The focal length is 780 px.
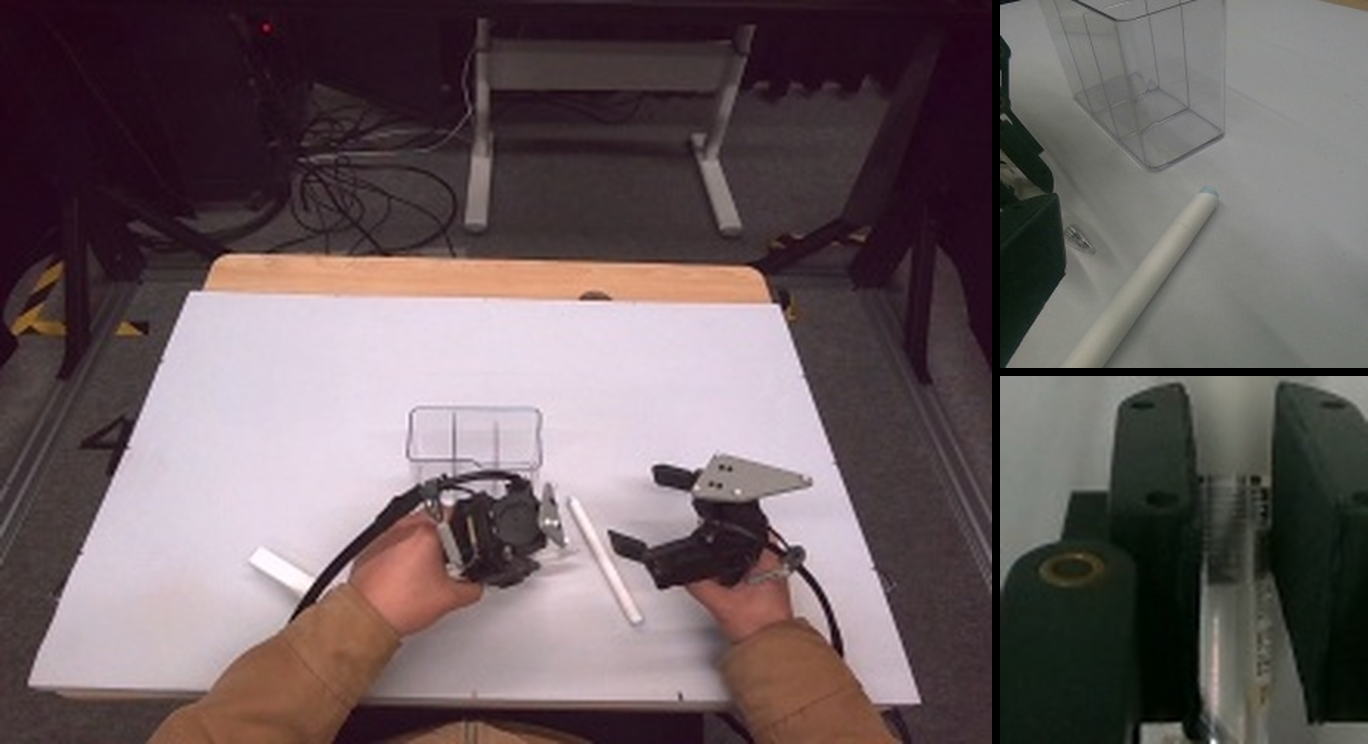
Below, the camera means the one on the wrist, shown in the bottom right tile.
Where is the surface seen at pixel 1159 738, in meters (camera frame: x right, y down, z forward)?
(-0.003, 0.024, 0.107)

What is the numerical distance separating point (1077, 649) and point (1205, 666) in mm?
37

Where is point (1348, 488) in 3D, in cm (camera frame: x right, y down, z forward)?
(1.7, -0.7, 7.9)

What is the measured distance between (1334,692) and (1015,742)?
1.57 inches

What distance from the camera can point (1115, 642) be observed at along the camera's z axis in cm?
6.4

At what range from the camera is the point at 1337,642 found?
0.263ft

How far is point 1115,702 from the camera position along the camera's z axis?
5.8cm

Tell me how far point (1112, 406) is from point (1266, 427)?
0.032 meters

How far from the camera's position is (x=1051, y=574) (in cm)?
7.3

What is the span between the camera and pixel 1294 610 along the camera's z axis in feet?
0.296

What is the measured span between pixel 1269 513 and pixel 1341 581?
0.024 meters

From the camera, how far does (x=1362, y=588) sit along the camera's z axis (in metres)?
0.078

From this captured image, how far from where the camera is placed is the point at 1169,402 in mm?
100

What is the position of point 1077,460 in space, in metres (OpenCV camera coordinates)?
(-0.017, -0.016, 0.122)

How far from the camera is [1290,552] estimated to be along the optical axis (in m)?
0.091

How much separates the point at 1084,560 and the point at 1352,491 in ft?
0.091

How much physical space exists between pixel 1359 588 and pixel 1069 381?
0.213ft

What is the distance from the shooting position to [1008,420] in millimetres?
123
